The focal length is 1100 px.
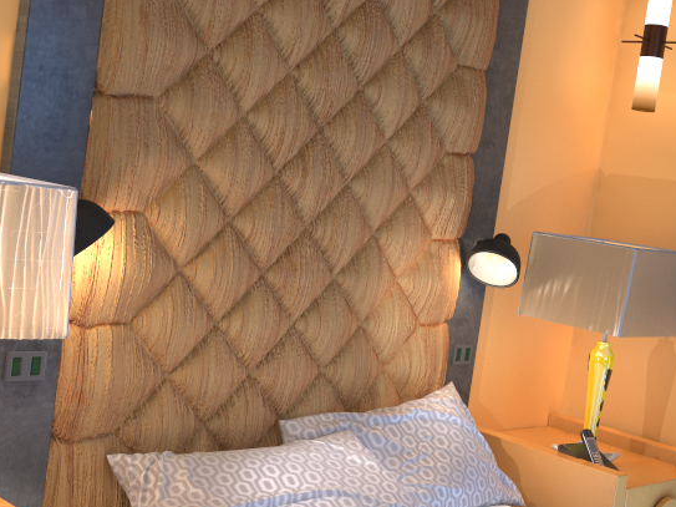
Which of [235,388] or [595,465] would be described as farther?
[595,465]

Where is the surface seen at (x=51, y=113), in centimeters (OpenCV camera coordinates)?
(-69, -34, 268)

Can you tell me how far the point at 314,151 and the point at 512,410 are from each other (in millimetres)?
1582

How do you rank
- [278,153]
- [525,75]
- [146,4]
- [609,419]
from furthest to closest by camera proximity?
1. [609,419]
2. [525,75]
3. [278,153]
4. [146,4]

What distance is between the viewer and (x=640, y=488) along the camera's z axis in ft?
12.1

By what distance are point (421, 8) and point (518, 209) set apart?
39.3 inches

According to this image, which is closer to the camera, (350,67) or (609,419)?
(350,67)

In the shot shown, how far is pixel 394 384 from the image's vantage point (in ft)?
12.1

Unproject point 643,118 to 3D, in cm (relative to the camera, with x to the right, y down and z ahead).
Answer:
(121, -53, 435)

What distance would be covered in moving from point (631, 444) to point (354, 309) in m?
1.41

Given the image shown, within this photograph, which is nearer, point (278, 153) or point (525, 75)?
point (278, 153)

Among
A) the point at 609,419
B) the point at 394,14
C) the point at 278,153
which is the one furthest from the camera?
the point at 609,419

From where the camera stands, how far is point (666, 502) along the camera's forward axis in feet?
12.4

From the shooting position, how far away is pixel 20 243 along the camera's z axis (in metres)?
2.09

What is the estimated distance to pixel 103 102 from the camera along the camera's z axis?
9.05 feet

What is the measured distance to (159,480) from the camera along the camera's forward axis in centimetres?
281

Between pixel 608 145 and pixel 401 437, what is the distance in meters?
1.70

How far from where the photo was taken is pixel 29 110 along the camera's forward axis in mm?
2638

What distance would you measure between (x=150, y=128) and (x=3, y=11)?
45cm

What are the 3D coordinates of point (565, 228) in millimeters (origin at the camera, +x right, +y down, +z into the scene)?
(909, -99, 4378)

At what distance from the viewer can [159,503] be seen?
2749 mm

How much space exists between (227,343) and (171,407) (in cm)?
25

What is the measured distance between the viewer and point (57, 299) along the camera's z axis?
2.16m
